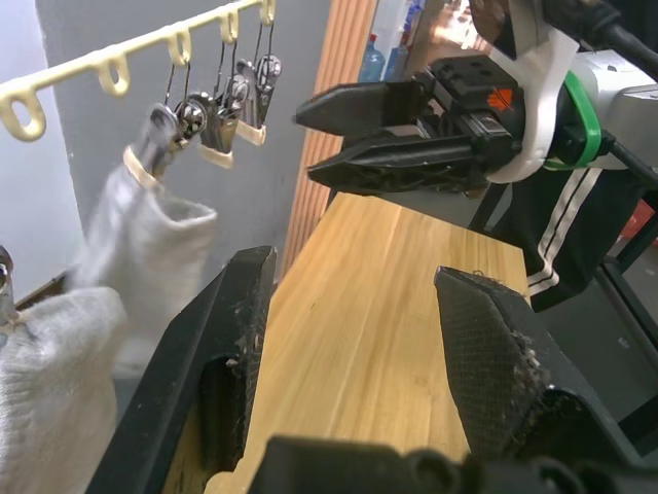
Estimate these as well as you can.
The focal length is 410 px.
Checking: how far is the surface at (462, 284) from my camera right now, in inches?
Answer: Close to 3.6 in.
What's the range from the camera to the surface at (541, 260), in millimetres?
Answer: Estimated at 809 mm.
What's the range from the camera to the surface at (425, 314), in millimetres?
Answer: 464 mm from the camera.
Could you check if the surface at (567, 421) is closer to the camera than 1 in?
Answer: no
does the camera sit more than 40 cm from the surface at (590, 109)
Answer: no
